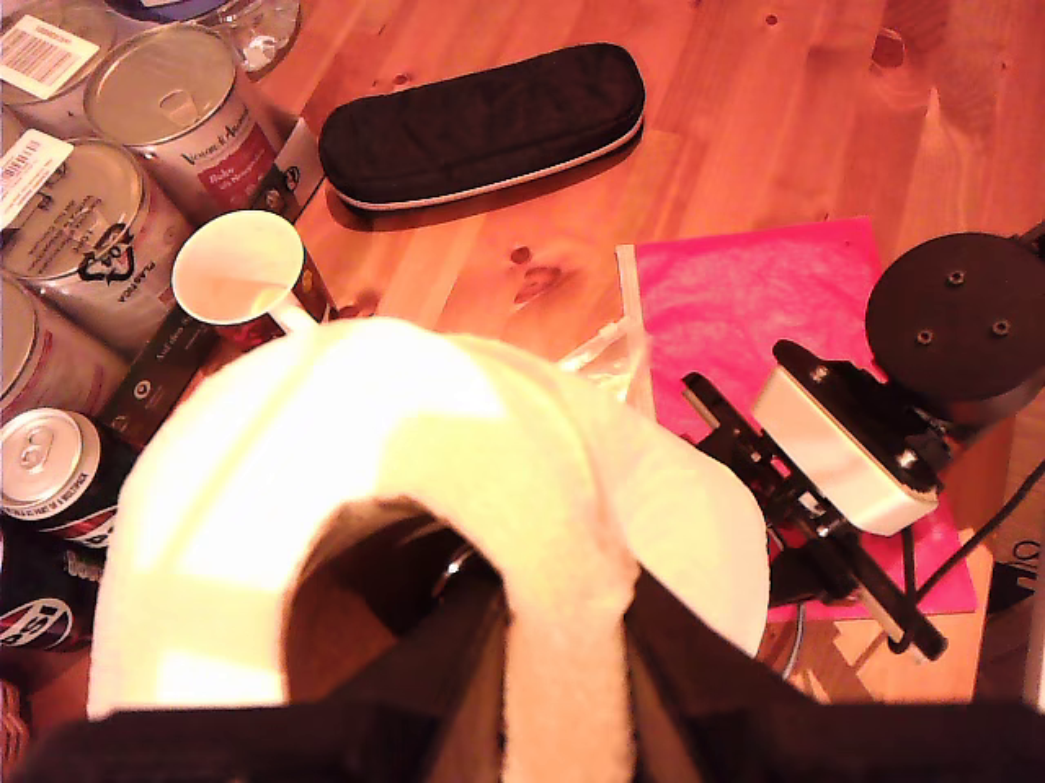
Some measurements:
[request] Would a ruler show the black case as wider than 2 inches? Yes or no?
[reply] yes
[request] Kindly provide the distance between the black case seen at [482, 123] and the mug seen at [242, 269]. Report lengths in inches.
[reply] about 7.7 inches
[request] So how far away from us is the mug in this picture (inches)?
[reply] about 18.5 inches
